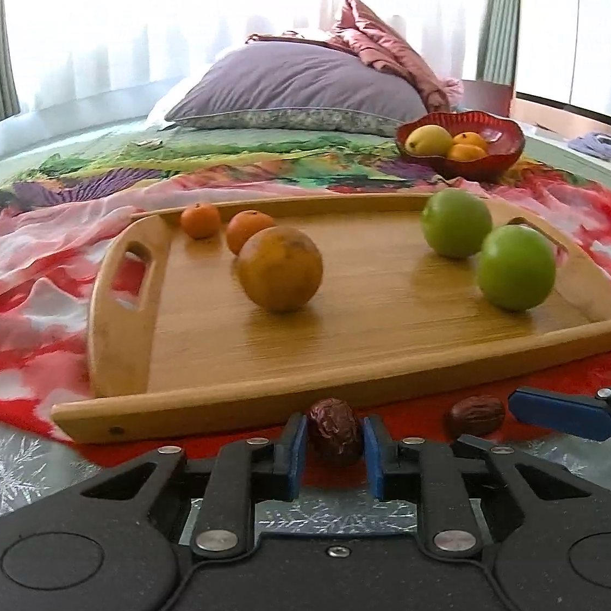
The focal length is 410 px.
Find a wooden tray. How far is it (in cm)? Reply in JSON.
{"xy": [285, 395], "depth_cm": 17.1}
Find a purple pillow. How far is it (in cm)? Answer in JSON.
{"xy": [298, 87], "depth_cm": 85.3}
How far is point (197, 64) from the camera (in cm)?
128.8
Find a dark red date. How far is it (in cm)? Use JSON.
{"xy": [335, 437], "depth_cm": 13.9}
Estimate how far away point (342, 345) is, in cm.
22.7
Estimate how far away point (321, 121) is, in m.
0.86
